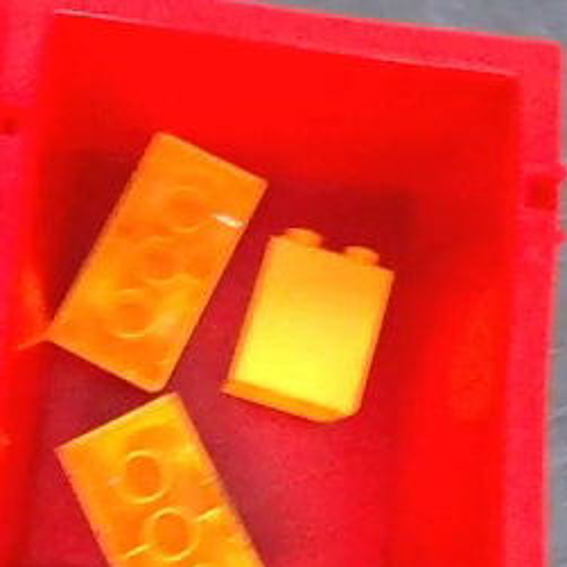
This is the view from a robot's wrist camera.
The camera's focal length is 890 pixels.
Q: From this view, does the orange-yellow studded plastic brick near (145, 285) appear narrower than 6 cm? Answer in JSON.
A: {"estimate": true}
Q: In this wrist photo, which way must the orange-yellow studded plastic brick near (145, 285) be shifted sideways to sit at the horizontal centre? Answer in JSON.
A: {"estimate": "right"}
